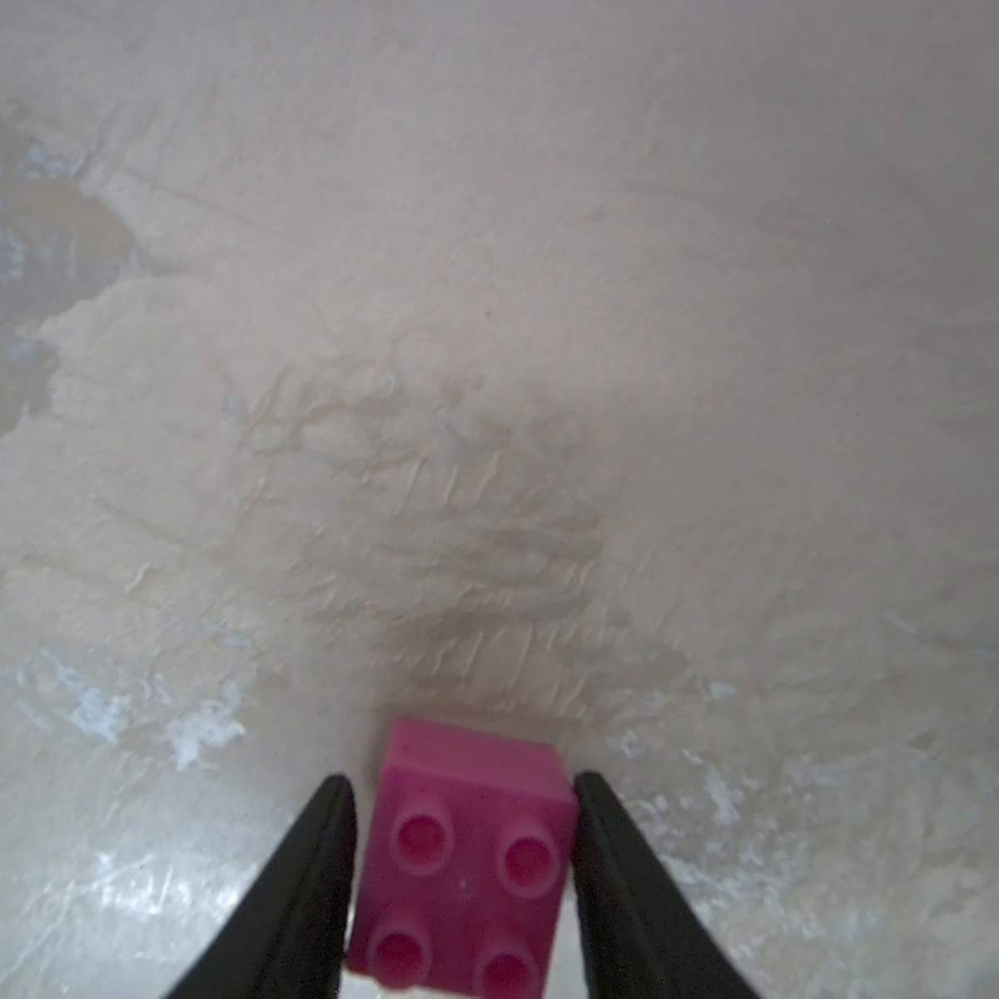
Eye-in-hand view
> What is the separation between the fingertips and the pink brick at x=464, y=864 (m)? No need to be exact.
It measures 0.01 metres.
